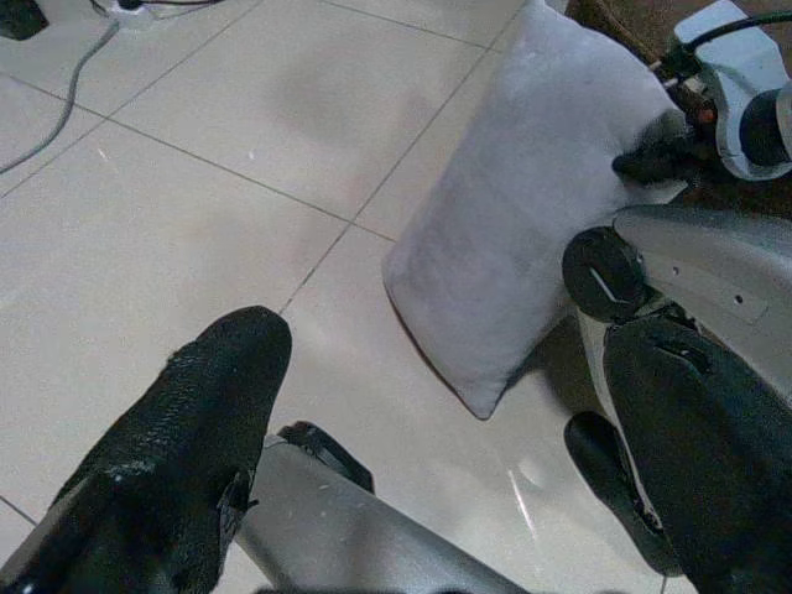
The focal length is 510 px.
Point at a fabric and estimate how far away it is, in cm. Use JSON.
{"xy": [474, 285], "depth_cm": 55.7}
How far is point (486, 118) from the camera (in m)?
0.52
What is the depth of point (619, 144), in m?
0.42
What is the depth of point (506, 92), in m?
0.50
